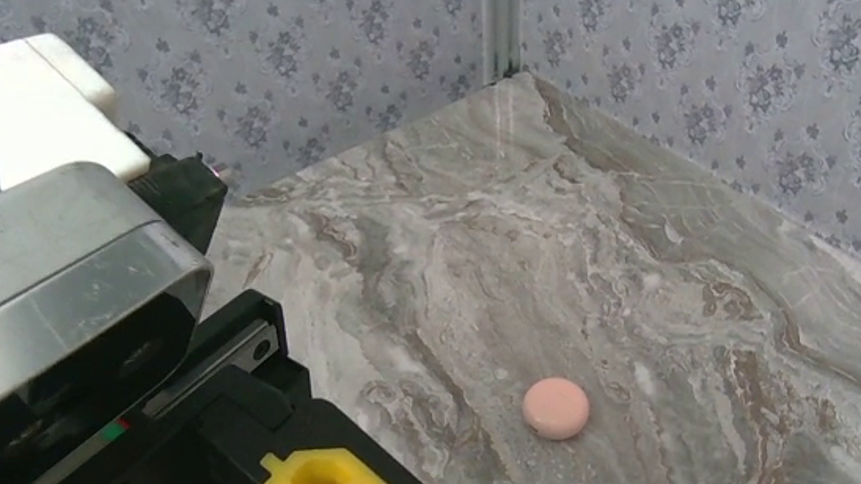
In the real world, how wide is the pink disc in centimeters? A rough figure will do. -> Approx. 5 cm
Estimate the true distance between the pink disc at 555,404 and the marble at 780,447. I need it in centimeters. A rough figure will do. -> Approx. 17 cm
